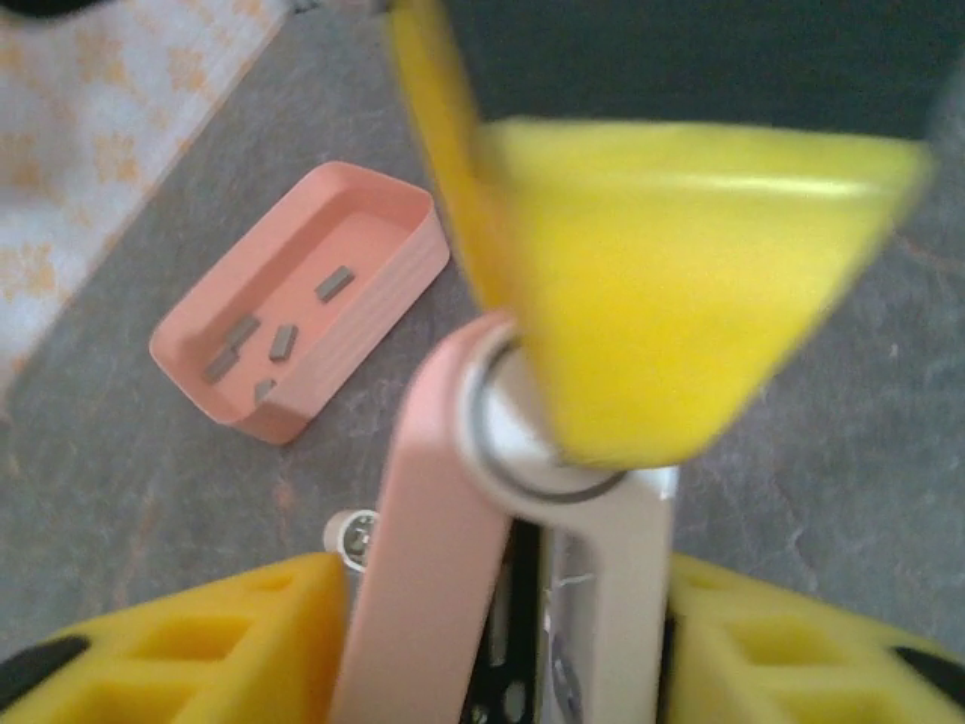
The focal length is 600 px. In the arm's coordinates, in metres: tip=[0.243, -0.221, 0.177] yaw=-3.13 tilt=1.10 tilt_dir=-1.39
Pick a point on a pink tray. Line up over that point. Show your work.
Pink tray: pixel (385, 287)
Going straight down, the gripper lands at: (482, 583)
Error right in the image: about -0.105 m
Error up in the image: about 0.210 m
Image right, in the arm's axes = (cos(yaw), sin(yaw)) = (cos(-3.13), sin(-3.13)) = (-1.000, -0.012)
Image up, in the arm's axes = (-sin(yaw), cos(yaw)) = (0.012, -1.000)
Move = error right * image right + error up * image up = -0.105 * (-1.000, -0.012) + 0.210 * (0.012, -1.000) = (0.108, -0.209) m
New position = tip + move = (0.243, -0.221) + (0.108, -0.209) = (0.351, -0.430) m
Length of the move = sqrt(0.108^2 + (-0.209)^2) = 0.235 m
Lined up to begin with (within 0.02 m)? 0.235 >= 0.02, so no
